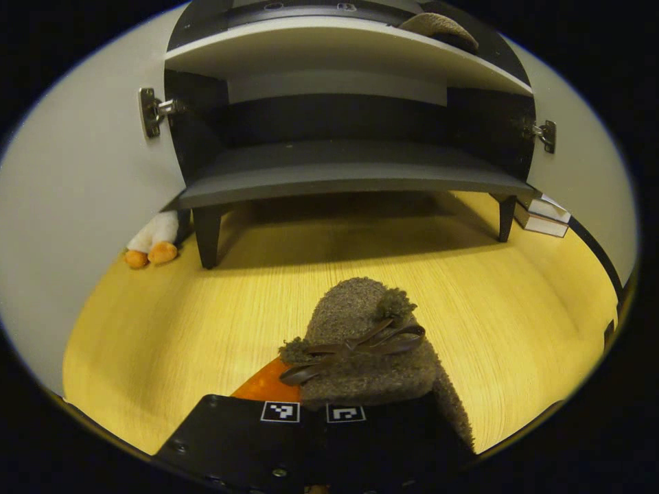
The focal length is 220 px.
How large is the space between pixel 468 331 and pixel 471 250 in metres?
0.158

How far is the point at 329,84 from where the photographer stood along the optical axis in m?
0.330

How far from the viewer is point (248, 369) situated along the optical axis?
160 mm

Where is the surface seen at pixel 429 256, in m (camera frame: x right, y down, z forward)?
(0.134, 0.014, 0.273)

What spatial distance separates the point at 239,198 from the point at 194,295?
0.152 metres

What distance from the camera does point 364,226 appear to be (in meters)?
0.332

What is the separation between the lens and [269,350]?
0.178 meters

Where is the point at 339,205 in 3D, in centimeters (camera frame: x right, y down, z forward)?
(1.8, -8.4, 38.3)

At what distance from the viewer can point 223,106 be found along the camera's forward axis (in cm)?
30.8

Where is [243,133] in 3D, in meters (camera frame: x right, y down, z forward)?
(-0.178, -0.276, 0.383)

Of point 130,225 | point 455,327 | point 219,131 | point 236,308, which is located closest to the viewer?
point 130,225

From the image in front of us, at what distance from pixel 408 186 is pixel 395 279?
0.393ft

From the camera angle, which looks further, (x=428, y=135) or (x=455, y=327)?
(x=428, y=135)

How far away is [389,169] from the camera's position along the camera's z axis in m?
0.208

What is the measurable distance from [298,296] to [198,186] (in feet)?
0.564

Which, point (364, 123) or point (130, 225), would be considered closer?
point (130, 225)

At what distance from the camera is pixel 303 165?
21.9cm

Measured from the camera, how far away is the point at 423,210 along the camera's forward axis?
36.9 centimetres

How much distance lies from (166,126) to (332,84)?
1.173 ft

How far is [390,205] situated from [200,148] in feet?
1.076

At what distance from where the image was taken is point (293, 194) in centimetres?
18.8

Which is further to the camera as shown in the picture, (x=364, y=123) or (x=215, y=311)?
(x=364, y=123)

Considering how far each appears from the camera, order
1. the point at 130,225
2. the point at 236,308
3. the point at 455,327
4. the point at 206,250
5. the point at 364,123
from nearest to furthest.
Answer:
the point at 130,225
the point at 455,327
the point at 236,308
the point at 206,250
the point at 364,123
